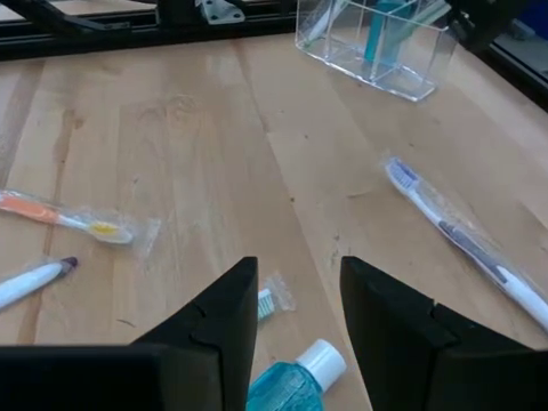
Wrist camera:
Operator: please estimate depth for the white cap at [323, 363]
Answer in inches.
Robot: 7.8 in
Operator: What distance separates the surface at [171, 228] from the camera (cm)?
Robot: 28.0 cm
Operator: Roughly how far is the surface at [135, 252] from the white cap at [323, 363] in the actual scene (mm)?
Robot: 152 mm
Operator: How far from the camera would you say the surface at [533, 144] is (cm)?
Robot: 36.3 cm
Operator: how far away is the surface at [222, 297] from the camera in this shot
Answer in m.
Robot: 0.076 m
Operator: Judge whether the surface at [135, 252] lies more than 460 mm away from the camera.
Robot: No
